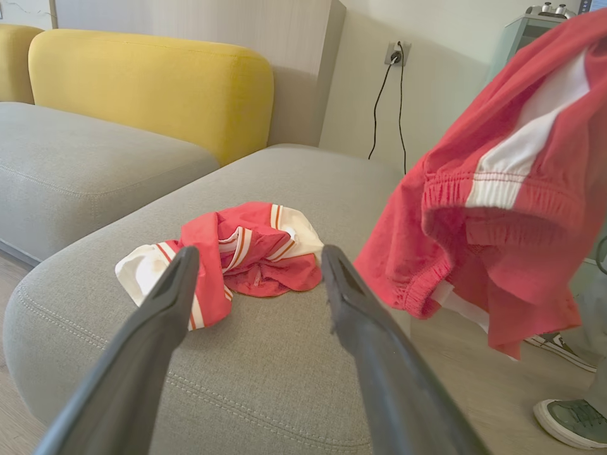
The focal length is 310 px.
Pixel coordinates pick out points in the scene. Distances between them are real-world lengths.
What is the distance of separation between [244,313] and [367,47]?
124.6 centimetres

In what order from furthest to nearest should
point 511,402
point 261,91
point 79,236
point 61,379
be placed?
1. point 261,91
2. point 511,402
3. point 79,236
4. point 61,379

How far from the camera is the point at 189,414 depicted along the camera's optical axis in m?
0.304

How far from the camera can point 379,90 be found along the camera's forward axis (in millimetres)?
1290

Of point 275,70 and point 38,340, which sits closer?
point 38,340

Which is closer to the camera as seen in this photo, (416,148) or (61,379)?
(61,379)

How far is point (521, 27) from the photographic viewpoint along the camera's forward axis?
0.881 meters

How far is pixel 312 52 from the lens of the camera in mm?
1109

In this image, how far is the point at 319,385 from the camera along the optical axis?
0.327 m

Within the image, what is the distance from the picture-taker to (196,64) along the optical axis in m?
0.977

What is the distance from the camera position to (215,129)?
1.025m

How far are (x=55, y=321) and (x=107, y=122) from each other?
96.4 centimetres

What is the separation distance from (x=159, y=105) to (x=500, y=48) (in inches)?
47.30

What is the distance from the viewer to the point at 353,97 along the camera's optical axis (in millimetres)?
1329

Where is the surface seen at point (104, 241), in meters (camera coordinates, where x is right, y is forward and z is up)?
(-0.312, 0.453, -0.022)

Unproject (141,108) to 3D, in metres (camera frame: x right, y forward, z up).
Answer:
(-0.602, 1.077, 0.446)

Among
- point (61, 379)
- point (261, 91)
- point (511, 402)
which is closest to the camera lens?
point (61, 379)

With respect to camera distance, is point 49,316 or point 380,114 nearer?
point 49,316

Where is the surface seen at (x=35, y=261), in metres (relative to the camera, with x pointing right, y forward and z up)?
(-0.747, 0.775, -0.098)

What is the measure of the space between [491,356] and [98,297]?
986 mm

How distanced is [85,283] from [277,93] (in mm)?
1038

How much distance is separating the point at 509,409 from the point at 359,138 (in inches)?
41.41

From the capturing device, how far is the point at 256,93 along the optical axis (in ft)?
3.469
